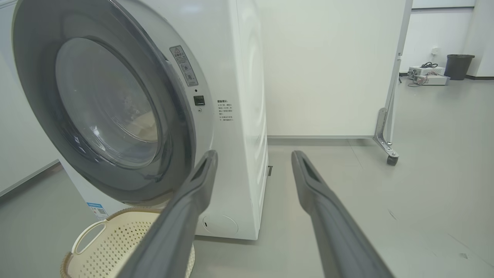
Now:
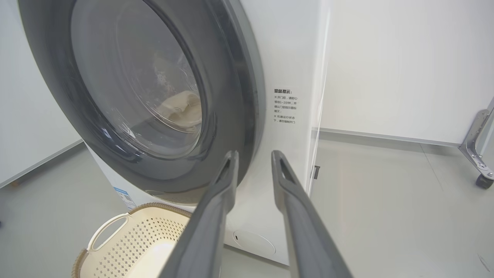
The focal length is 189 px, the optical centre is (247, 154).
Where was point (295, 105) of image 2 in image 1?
[231, 109]
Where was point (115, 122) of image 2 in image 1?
[92, 138]
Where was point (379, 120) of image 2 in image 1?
[312, 124]
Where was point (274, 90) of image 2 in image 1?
[217, 101]
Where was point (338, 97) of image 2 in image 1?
[279, 108]
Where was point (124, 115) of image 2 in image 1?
[100, 132]
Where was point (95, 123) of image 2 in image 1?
[74, 140]
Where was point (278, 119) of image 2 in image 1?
[222, 118]
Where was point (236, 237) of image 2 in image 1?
[205, 223]
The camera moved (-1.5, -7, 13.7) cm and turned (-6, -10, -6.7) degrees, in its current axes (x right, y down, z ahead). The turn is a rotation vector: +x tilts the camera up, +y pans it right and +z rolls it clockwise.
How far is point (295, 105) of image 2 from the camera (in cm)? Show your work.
In image 1: (231, 109)
Lens distortion: small
Without the rotation = (231, 109) rotated by (6, 10, 6.7) degrees = (271, 88)
Disparity in x = 271 - 295 = -24 px
Pixels from centre = 271 - 247 = 24 px
Depth = (focal length × move right - pixels from centre × move ahead) / disparity = (189 × (-1.5) - 24 × 13.7) / (-24) = (-283.5 - 328.8) / (-24) = -612.3 / (-24) = 25.5 cm
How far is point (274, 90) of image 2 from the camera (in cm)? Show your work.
In image 1: (217, 101)
Lens distortion: small
Without the rotation = (217, 101) rotated by (6, 10, 6.7) degrees = (257, 78)
Disparity in x = 257 - 274 = -17 px
Pixels from centre = 257 - 247 = 10 px
Depth = (focal length × move right - pixels from centre × move ahead) / disparity = (189 × (-1.5) - 10 × 13.7) / (-17) = (-283.5 - 137) / (-17) = -420.5 / (-17) = 24.7 cm
